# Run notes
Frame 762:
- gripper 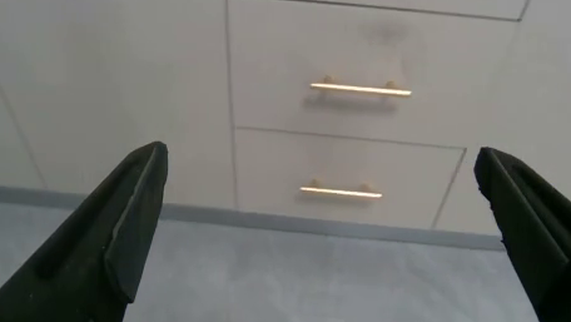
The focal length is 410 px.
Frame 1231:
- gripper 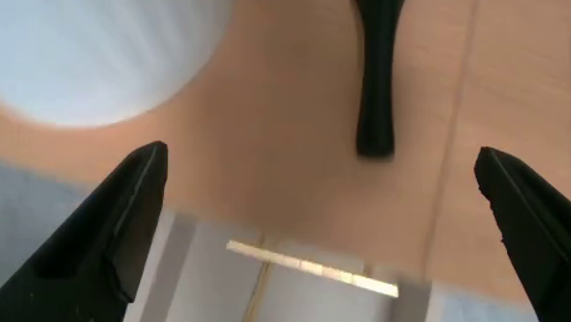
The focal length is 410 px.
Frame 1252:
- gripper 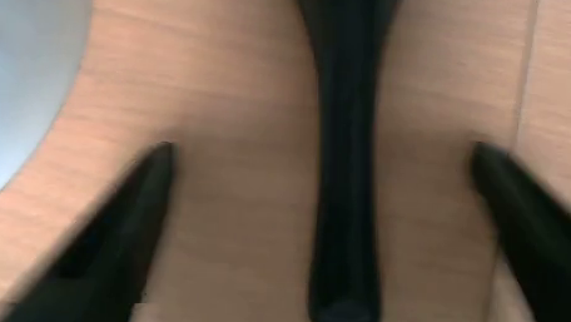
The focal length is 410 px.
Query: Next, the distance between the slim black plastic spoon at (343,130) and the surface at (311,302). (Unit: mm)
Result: about 60mm
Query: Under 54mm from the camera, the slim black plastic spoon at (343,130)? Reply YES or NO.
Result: NO
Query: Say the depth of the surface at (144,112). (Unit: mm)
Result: about 151mm
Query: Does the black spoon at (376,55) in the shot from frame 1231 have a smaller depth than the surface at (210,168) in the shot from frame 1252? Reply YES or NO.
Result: NO
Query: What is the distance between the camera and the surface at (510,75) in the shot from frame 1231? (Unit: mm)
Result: about 264mm
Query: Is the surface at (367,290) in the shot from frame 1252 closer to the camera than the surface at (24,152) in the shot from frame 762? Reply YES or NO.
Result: YES
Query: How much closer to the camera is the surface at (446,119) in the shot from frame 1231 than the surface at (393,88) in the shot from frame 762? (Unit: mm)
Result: 358mm
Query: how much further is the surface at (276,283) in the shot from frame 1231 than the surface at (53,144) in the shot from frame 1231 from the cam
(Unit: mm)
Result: about 361mm
